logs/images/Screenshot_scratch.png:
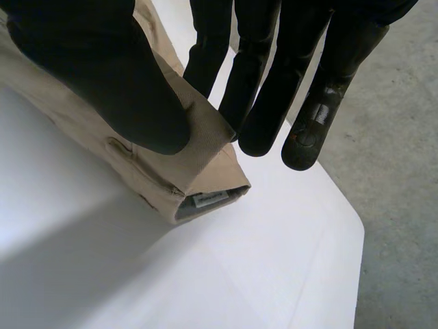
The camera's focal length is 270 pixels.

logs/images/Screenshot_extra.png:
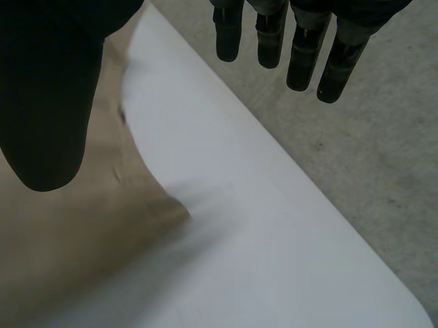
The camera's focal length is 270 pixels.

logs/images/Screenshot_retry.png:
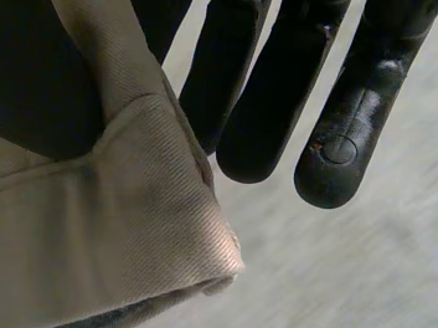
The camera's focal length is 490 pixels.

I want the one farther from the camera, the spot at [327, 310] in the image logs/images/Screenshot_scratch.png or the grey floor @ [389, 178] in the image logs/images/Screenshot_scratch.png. grey floor @ [389, 178] in the image logs/images/Screenshot_scratch.png
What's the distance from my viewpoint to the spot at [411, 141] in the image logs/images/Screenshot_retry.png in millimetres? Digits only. 699
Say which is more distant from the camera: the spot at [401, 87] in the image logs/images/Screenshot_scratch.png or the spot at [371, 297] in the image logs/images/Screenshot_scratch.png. spot at [371, 297] in the image logs/images/Screenshot_scratch.png
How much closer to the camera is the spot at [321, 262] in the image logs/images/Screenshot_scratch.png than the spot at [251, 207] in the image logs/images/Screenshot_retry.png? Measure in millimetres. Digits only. 197
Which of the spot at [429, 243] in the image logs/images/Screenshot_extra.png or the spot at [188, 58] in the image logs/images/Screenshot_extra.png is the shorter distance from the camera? spot at [429, 243] in the image logs/images/Screenshot_extra.png
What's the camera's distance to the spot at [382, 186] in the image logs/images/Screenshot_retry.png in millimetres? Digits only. 692
